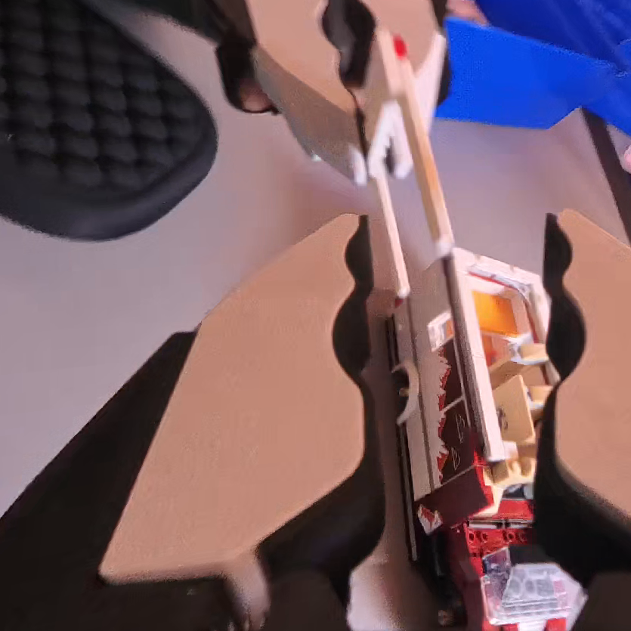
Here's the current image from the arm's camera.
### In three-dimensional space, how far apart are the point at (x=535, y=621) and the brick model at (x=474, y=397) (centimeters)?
9.5

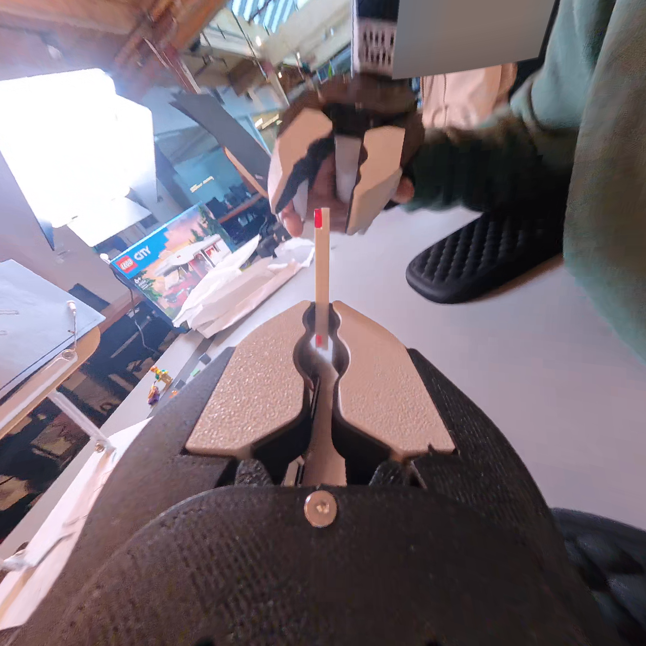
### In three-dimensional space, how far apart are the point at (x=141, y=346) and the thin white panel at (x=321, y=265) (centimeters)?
242.0

